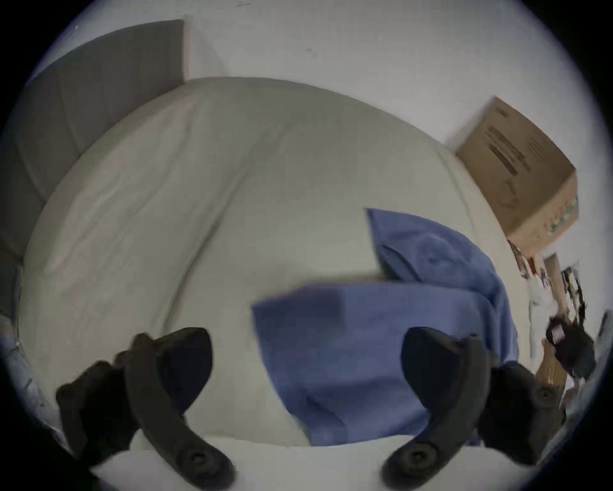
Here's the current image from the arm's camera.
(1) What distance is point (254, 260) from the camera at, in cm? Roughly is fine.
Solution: 17 centimeters
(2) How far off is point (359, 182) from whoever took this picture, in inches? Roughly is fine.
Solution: 10 inches
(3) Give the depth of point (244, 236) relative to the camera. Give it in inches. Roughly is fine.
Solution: 7 inches
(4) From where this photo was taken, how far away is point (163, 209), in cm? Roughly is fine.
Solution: 16 centimeters
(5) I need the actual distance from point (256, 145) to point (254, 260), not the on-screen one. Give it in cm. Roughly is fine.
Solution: 20 centimeters
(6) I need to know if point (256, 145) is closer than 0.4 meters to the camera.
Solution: yes
